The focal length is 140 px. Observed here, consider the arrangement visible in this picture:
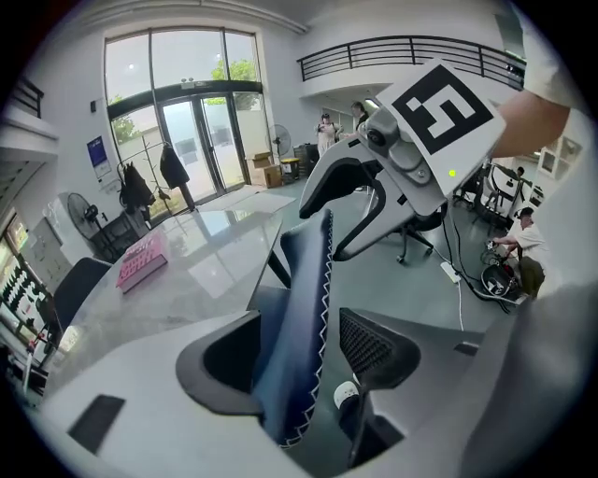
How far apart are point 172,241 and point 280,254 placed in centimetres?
103.0

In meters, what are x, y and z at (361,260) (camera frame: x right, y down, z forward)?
(0.552, 0.167, 1.193)

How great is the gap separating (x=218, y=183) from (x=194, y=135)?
1225mm

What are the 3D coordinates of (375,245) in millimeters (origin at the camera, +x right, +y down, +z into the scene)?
(767, 28, 1327)

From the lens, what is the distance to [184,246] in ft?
1.108

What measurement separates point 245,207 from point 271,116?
112.60 inches

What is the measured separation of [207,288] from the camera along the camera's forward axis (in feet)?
0.734

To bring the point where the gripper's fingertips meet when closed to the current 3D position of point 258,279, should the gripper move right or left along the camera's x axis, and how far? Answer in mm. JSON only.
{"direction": "left", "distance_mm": 78}

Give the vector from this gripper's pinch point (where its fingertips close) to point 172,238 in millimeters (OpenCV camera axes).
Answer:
(-442, -66, 278)

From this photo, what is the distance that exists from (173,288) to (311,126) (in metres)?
5.719

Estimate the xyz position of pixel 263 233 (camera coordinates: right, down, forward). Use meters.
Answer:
(-0.090, -0.021, 0.343)

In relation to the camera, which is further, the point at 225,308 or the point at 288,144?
the point at 288,144

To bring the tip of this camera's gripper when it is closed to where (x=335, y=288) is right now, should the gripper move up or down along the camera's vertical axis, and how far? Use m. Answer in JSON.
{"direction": "down", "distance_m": 0.300}

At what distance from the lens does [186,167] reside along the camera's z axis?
7.752 feet

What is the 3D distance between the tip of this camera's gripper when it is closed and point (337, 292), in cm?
97.7

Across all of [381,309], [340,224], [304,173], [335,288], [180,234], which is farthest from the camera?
[304,173]

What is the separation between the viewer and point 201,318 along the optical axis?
0.177 meters

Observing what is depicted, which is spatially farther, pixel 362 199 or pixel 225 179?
pixel 225 179

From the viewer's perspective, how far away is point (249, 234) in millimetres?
345

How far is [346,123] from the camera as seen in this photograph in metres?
5.464

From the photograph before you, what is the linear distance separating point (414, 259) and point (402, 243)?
0.770 ft

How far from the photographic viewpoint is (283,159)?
364.2 cm

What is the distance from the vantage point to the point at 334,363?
0.644m

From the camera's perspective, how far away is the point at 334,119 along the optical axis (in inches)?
188.50

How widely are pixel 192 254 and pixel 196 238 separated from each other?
8.1 cm

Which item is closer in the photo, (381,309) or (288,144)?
(381,309)

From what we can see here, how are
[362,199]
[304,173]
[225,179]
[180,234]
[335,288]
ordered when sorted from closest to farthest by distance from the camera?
[180,234] → [335,288] → [362,199] → [225,179] → [304,173]
